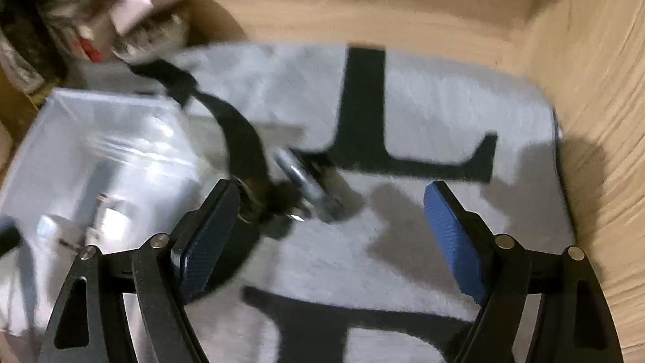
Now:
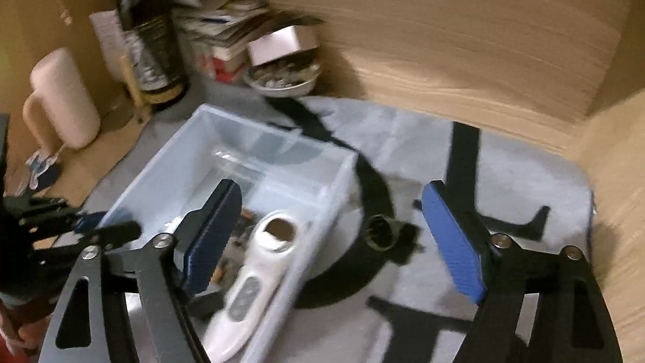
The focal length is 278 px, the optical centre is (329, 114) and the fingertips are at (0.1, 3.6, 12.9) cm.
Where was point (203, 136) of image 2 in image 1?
[64, 122]
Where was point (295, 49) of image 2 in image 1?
[151, 6]
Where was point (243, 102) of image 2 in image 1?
[116, 77]
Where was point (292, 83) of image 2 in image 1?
[156, 43]
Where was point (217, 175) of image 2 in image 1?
[92, 162]
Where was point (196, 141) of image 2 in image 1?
[58, 130]
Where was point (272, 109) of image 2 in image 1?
[143, 77]
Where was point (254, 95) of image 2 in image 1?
[125, 66]
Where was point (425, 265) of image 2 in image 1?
[315, 239]
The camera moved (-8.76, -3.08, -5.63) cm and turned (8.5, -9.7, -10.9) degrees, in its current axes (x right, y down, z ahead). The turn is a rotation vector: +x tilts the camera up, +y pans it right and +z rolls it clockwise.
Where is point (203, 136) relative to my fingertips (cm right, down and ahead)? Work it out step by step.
In image 1: (64, 122)
Lens distortion: too large to triangulate
Estimated depth ≈ 27.0 cm
Right of the camera ≈ -13.3 cm
Down from the camera ≈ 2.3 cm
Offset = (right, down, depth) - fingertips = (-13.3, 2.3, 27.0) - (0.1, 3.6, 12.9) = (-13.4, -1.3, 14.1) cm
Between the fingers? no
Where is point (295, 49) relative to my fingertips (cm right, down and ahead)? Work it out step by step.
In image 1: (151, 6)
Lens distortion: too large to triangulate
Estimated depth ≈ 34.1 cm
Right of the camera ≈ -4.3 cm
Down from the camera ≈ -8.2 cm
Offset = (right, down, depth) - fingertips = (-4.3, -8.2, 34.1) - (0.1, 3.6, 12.9) = (-4.4, -11.8, 21.2) cm
Between the fingers? no
